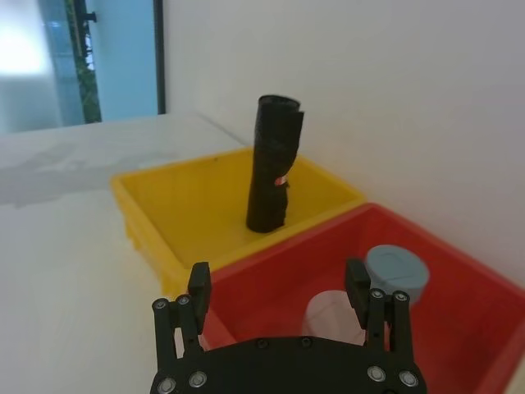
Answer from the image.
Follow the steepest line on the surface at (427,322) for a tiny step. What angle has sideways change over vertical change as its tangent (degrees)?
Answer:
88
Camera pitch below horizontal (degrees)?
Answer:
33
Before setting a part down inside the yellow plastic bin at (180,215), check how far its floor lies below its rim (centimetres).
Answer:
6.9
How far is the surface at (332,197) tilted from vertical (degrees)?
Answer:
10
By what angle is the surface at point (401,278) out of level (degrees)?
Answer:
2
